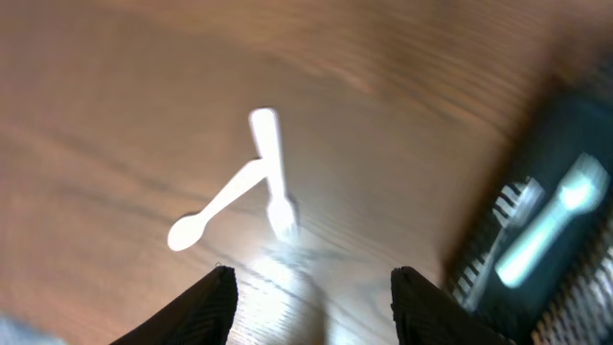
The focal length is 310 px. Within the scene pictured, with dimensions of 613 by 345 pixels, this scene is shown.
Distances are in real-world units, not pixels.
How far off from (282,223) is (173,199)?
14.2cm

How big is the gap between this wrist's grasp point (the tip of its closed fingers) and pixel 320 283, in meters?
0.30

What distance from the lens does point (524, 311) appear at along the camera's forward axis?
34.4 centimetres

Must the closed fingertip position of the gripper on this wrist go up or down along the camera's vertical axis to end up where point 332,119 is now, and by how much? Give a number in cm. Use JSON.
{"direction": "up", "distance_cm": 9.6}

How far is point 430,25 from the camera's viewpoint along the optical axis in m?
0.34

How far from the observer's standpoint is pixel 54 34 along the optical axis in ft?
1.32

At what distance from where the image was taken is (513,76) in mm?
337

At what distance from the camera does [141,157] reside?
39.5 centimetres

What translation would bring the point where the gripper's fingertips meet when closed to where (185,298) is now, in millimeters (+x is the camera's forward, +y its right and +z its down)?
(-25, -27, -5)

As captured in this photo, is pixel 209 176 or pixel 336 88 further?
pixel 209 176

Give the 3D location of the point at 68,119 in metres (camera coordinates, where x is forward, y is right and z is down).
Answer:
(0.405, -0.317, -0.070)

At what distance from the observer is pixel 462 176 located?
349 mm

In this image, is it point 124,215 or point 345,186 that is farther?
point 124,215

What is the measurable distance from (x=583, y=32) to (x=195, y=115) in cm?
44.2

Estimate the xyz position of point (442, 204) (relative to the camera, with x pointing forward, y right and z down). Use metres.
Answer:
(0.353, 0.152, 0.036)

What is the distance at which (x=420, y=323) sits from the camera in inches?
2.89

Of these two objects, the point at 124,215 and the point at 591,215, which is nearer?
the point at 591,215

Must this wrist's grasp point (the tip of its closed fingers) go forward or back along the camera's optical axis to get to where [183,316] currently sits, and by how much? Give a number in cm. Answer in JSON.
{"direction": "back", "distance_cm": 3.3}

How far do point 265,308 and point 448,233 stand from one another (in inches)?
9.31

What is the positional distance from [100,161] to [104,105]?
0.07 meters

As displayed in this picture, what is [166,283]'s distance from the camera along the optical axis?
0.40 m

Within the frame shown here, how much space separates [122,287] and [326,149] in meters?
0.32

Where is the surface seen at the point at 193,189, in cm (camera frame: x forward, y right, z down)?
(38.8, -14.4, 2.1)

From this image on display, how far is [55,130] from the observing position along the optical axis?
1.337ft

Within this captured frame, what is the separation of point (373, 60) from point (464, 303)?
294 millimetres
